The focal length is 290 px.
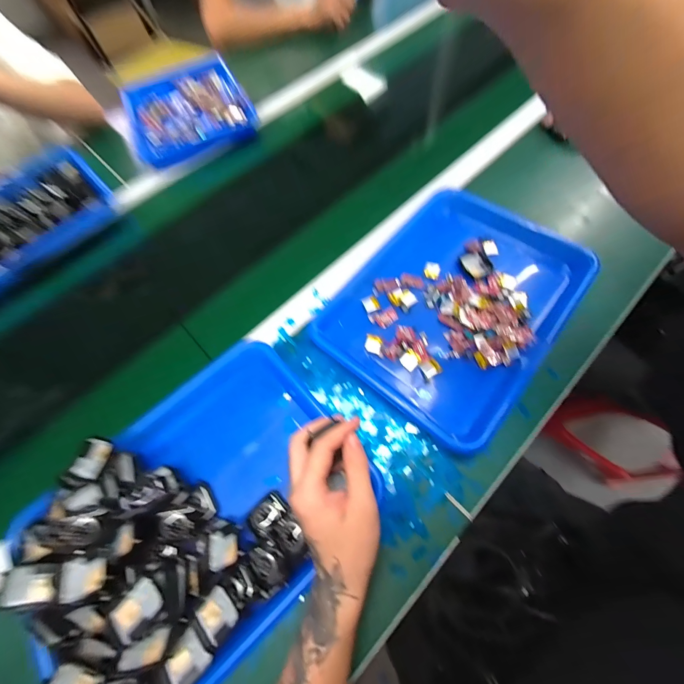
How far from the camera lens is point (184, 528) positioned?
299mm

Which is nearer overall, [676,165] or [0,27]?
[676,165]

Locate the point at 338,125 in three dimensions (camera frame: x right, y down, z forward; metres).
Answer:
(-0.014, -0.807, 1.095)

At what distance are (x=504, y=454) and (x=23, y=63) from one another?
1.085m

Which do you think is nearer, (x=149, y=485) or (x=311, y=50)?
(x=149, y=485)

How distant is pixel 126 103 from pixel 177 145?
0.185 meters

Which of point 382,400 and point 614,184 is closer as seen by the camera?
point 614,184

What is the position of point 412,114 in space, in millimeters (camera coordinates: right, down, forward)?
(252, -812, 1049)

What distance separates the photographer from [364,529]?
9.08 inches

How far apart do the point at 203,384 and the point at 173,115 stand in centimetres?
63.9

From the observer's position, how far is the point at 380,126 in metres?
1.091

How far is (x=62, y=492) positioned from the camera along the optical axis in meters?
0.302

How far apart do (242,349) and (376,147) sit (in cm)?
112.4

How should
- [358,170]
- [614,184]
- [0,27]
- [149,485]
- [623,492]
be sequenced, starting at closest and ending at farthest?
1. [614,184]
2. [149,485]
3. [0,27]
4. [623,492]
5. [358,170]

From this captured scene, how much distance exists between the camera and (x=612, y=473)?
804mm

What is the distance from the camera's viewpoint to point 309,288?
434 mm

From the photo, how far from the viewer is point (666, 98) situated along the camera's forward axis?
15.5 cm

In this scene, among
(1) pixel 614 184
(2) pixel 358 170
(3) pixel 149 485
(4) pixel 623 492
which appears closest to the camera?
(1) pixel 614 184

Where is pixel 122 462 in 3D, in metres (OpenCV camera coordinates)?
(-0.234, 0.128, 0.312)

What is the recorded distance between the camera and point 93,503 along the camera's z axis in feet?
0.942

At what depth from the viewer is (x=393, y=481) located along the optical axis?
0.322 metres

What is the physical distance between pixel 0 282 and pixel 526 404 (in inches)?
31.99

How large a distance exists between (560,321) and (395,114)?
105.5 centimetres
